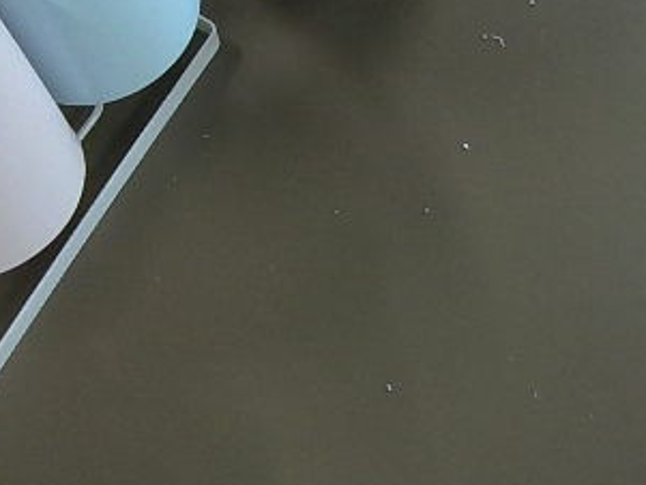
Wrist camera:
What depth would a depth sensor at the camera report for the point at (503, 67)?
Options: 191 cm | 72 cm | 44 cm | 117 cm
44 cm
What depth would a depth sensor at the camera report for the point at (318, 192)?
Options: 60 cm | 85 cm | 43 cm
43 cm
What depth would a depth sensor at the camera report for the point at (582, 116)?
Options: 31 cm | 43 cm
43 cm
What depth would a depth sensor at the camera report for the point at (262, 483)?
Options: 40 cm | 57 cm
40 cm
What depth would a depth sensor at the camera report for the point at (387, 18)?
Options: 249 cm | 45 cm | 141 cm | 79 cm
45 cm
